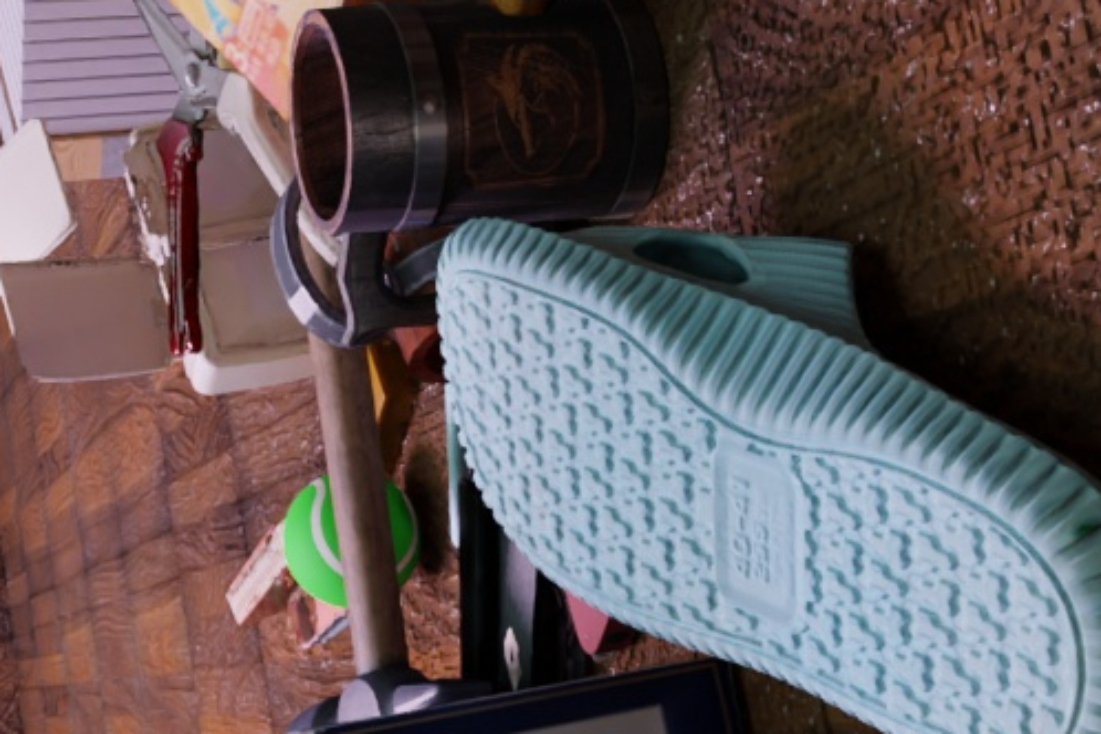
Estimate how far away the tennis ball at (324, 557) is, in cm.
95.5
